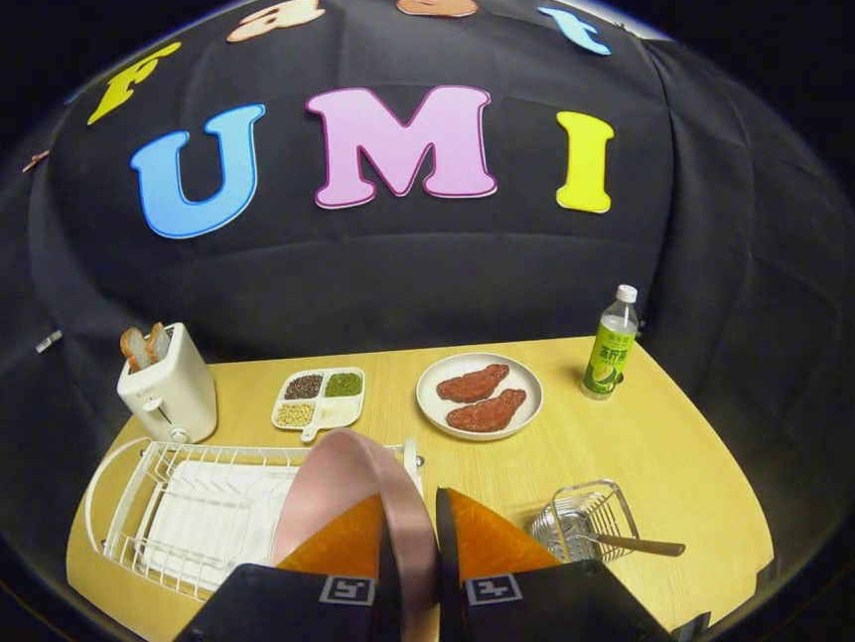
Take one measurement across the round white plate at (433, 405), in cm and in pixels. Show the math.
Actual size ~ 19.6 cm
Edge pixels: (417, 397), (542, 397)
Size in the image = 542 - 417 = 125 px
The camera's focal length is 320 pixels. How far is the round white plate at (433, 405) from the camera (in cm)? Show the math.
Depth = focal length * actual size / size in the image = 320 * 19.6 / 125 = 50.2 cm
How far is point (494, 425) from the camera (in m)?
0.434
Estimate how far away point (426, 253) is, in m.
0.587
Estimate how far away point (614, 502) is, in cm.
31.5
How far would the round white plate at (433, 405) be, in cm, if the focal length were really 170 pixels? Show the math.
Depth = focal length * actual size / size in the image = 170 * 19.6 / 125 = 26.7 cm
